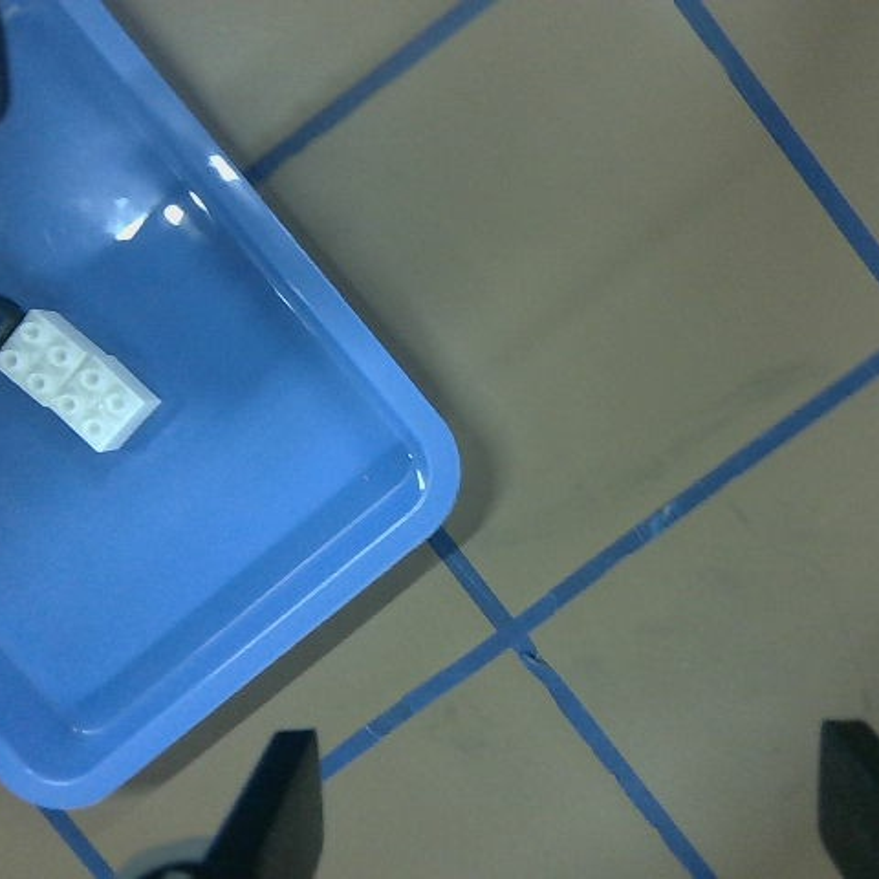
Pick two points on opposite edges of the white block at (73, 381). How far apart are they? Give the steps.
True span: about 3.4 cm
Edges: (51, 408), (100, 349)
Span in pixels = sqrt((100 - 51)^2 + (408 - 349)^2) = 77 px
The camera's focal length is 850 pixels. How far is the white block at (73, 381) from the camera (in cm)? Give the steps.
Distance = focal length * true span / span in pixels = 850 * 3.4 / 77 = 37.5 cm
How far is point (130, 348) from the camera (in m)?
0.399
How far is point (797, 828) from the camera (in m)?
0.410
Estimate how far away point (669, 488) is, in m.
0.398
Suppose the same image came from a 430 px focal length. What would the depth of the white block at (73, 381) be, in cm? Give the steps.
Distance = focal length * true span / span in pixels = 430 * 3.4 / 77 = 19.0 cm
